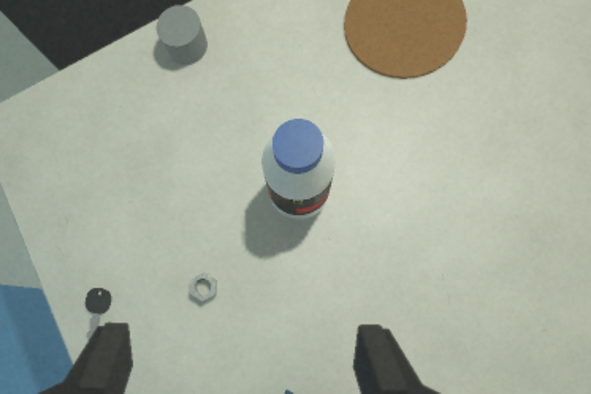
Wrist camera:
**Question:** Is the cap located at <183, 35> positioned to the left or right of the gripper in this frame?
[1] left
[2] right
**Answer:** [1]

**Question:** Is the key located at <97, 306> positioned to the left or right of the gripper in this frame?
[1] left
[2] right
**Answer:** [1]

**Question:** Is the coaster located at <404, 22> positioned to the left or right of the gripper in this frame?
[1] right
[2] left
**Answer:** [1]

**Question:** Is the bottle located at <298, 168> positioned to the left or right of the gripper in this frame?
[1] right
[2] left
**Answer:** [1]

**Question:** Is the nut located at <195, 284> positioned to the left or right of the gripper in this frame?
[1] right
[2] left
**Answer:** [2]

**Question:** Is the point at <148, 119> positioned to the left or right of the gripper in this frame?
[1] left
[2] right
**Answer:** [1]

